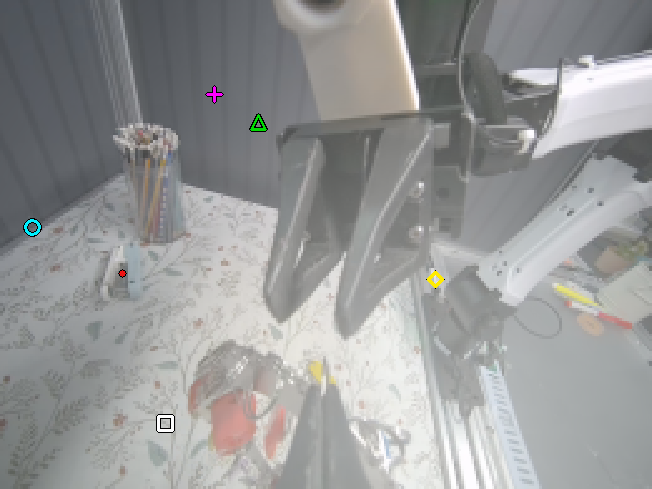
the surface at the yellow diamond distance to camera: 61.3 centimetres
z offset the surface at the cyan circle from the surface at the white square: 17.3 centimetres
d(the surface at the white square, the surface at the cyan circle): 45.2 centimetres
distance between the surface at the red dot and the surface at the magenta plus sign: 39.4 centimetres
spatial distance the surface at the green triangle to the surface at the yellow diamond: 51.4 centimetres
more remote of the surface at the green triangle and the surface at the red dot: the surface at the green triangle
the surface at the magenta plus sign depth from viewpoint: 59.4 centimetres
